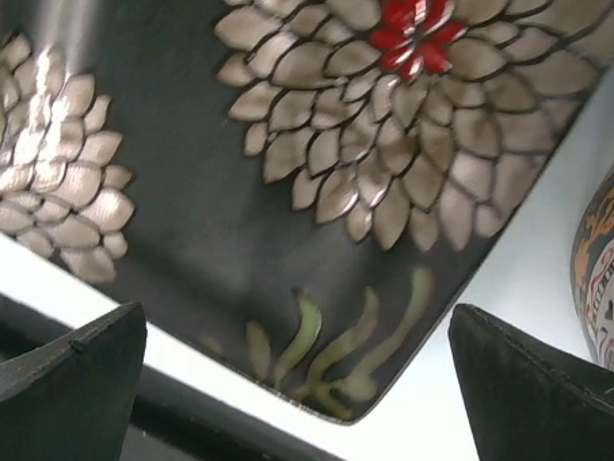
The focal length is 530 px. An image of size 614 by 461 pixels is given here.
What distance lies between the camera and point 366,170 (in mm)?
192

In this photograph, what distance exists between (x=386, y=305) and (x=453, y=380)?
48mm

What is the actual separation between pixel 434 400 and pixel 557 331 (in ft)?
0.189

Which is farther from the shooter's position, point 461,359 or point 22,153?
point 22,153

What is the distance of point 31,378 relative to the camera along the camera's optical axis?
9.0 centimetres

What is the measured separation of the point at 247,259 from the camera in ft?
0.699

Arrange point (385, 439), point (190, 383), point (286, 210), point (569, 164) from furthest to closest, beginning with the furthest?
point (190, 383) > point (385, 439) > point (286, 210) > point (569, 164)

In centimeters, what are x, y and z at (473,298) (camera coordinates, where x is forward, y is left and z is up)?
(19.8, -6.3, -2.6)

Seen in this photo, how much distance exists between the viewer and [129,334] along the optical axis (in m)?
0.136

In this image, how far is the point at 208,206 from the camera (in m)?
0.213

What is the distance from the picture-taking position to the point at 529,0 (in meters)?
0.154

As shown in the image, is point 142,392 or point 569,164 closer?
point 569,164

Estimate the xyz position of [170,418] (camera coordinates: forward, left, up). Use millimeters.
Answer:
(270, 71, -98)

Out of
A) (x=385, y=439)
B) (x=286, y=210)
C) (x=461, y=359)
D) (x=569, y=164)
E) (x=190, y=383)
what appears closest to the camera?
(x=461, y=359)

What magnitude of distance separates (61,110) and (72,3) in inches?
1.61

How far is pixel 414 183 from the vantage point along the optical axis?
185mm

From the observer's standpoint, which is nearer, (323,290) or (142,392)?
(323,290)

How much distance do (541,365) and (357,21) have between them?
0.420 ft

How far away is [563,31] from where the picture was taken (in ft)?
0.491

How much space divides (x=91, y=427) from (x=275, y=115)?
0.413 ft

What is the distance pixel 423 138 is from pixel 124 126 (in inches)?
4.65

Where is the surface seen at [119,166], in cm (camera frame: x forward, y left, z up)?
(21.9, 7.7, 2.6)

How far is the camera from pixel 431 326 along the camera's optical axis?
7.19 inches
